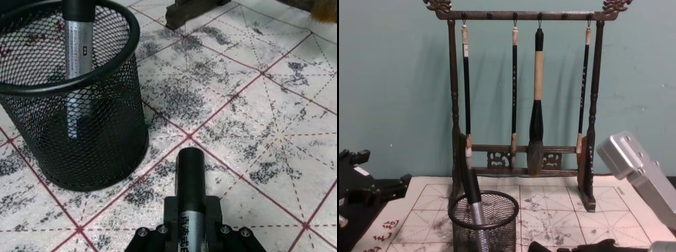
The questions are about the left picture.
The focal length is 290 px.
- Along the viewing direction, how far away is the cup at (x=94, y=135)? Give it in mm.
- About 162 mm from the camera.
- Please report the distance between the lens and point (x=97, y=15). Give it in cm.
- Roughly 18.5 cm from the viewpoint.
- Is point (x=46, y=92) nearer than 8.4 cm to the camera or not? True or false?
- False.
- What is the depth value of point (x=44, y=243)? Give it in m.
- 0.179 m.
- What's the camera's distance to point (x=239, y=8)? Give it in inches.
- Somewhere near 13.7 in.
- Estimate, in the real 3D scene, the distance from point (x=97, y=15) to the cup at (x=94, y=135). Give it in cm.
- I'd say 8.0 cm.
